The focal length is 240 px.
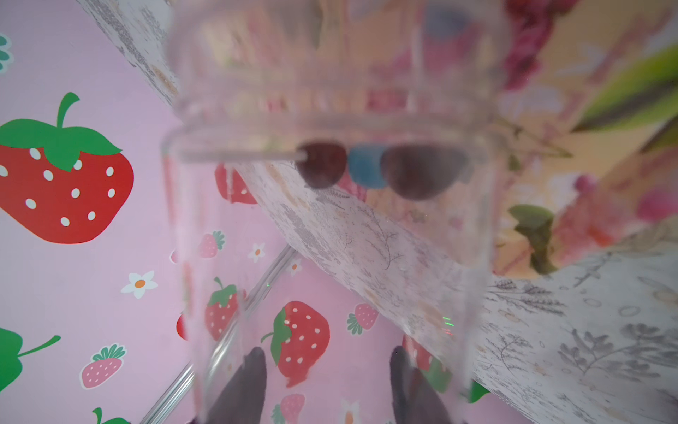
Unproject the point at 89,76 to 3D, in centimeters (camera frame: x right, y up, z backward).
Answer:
(-35.0, 19.5, -34.4)

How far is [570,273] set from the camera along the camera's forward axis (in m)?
0.108

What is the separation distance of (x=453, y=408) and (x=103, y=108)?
732mm

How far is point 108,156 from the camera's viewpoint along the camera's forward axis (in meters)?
0.389

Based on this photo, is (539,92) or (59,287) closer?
(539,92)

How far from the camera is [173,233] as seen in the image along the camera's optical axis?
0.510m

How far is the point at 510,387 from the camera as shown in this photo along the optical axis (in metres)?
0.347

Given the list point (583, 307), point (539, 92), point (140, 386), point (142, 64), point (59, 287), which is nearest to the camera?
point (539, 92)

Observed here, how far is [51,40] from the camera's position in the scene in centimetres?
30.9

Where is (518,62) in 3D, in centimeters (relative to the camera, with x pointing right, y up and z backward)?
(4.9, 3.8, -6.1)

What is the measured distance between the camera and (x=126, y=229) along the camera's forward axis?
1.461ft

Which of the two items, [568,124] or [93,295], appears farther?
[93,295]

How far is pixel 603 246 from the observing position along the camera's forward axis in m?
0.085

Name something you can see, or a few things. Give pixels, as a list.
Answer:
- candies (366,168)

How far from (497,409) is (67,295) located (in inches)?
32.82

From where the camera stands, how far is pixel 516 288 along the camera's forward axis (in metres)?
0.144

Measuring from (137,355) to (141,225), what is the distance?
0.989 feet

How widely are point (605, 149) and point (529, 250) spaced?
0.058 metres
